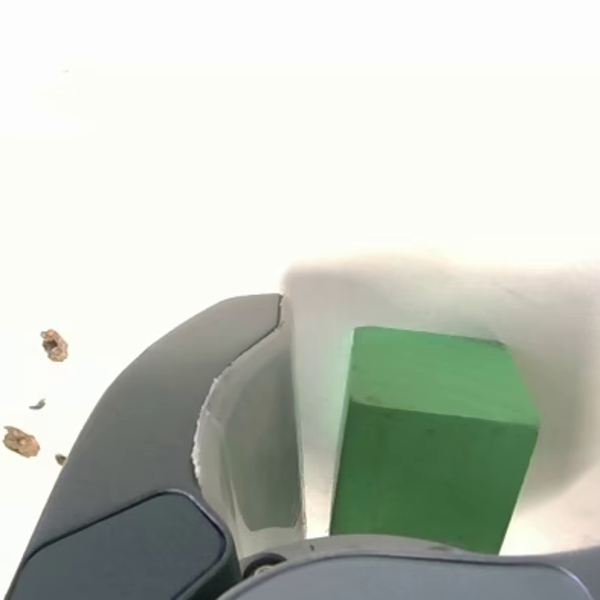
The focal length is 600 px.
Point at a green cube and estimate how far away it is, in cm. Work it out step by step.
Location: (432, 441)
Endpoints: (344, 428), (532, 452)
Size in pixels = sqrt((532 - 344)^2 + (452 - 428)^2) = 190 px
True size ≈ 4.0 cm
Distance = focal length * true size / size in pixels = 600 * 4.0 / 190 = 12.6 cm
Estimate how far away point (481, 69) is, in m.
0.129
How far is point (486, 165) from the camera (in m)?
0.137
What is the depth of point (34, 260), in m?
0.162
